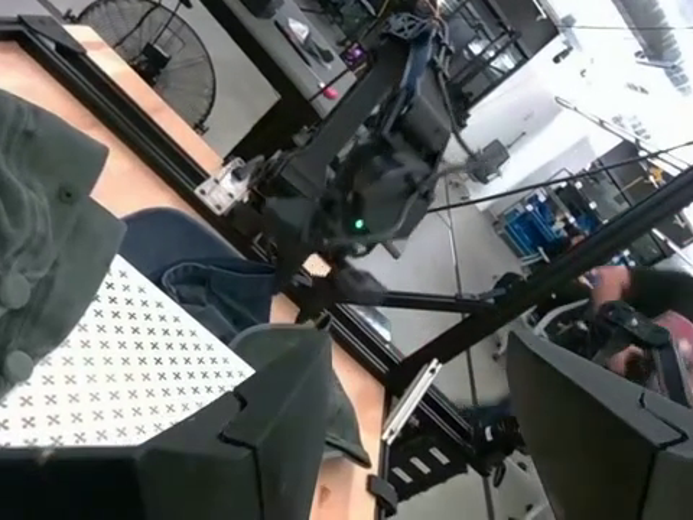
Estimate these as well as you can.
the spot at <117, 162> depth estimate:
63.5 centimetres
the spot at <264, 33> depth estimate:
102.5 centimetres
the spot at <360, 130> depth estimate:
66.7 centimetres
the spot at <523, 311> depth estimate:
70.5 centimetres
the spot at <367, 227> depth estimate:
46.7 centimetres
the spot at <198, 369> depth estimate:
34.2 centimetres
